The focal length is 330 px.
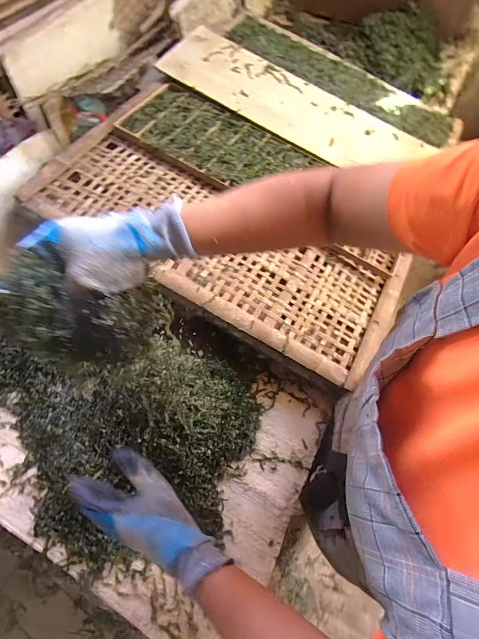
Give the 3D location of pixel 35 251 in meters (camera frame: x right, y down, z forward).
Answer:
(-0.180, -0.060, 0.289)

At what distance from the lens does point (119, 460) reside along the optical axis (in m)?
0.40

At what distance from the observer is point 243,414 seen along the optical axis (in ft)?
2.13

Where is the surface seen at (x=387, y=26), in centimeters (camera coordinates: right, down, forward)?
(53.6, -106.0, 119.0)

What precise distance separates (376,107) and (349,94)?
0.09 m

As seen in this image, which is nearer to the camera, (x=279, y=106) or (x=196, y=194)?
(x=196, y=194)

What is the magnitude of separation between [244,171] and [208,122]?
0.18 meters

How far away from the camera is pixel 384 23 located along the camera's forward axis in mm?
1180

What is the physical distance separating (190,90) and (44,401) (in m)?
0.82

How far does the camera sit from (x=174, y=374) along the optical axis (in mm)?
585

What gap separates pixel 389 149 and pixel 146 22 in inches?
29.91

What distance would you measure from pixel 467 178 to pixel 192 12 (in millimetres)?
1154

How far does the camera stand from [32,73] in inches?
30.29

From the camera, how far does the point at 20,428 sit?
25.85 inches

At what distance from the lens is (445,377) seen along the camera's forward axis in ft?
0.73

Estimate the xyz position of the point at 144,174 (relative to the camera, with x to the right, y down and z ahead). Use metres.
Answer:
(-0.211, -0.323, 0.731)

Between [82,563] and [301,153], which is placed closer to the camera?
[82,563]

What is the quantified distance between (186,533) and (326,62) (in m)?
1.26

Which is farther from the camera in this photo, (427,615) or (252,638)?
(252,638)

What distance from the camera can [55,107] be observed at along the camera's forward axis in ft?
2.31

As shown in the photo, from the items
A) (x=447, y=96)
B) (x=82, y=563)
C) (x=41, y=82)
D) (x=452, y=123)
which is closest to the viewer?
(x=82, y=563)

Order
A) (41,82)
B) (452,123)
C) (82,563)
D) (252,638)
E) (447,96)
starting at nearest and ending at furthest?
(252,638) → (82,563) → (41,82) → (452,123) → (447,96)

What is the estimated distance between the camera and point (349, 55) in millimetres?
1174
